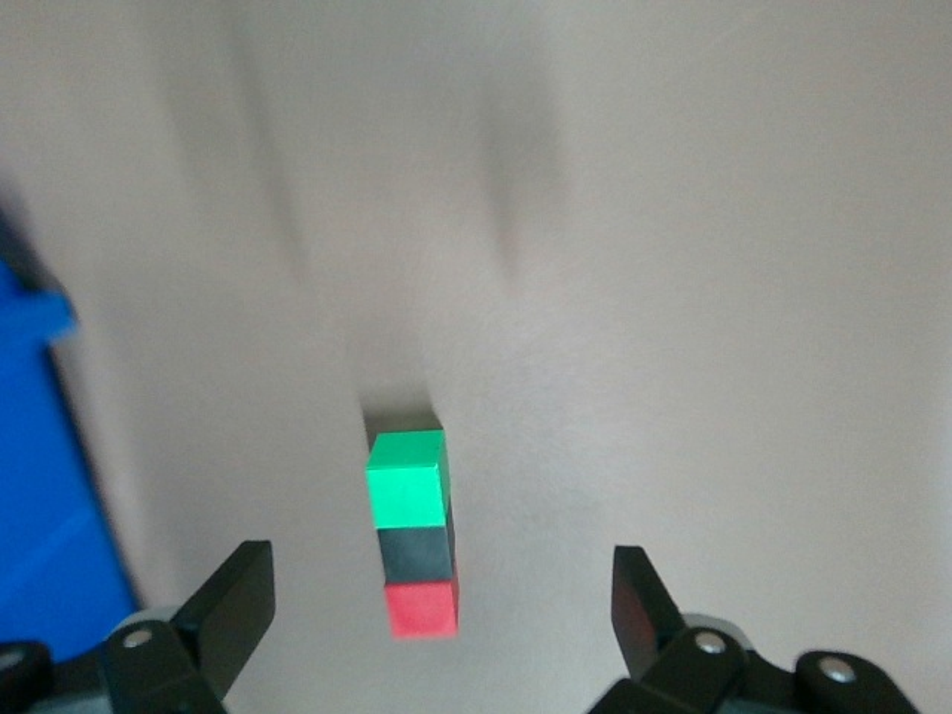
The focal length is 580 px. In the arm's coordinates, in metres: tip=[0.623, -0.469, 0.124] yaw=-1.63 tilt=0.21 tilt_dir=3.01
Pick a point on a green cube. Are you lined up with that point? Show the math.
Green cube: at (406, 479)
Spot straight below the gripper: (463, 414)
Error right in the picture ≈ -0.022 m
Error up in the picture ≈ -0.011 m
Picture right, in the arm's axes = (cos(yaw), sin(yaw)) = (cos(-1.63), sin(-1.63)) = (-0.059, -0.998)
Picture up, in the arm's axes = (-sin(yaw), cos(yaw)) = (0.998, -0.059)
Move = error right * picture right + error up * picture up = -0.022 * (-0.059, -0.998) + (-0.011) * (0.998, -0.059) = (-0.010, 0.023) m
Goal = tip + move = (0.623, -0.469) + (-0.010, 0.023) = (0.613, -0.446) m
Distance to move = sqrt((-0.010)^2 + 0.023^2) = 0.025 m
Lined up (within 0.02 m)? 0.025 >= 0.02, so no
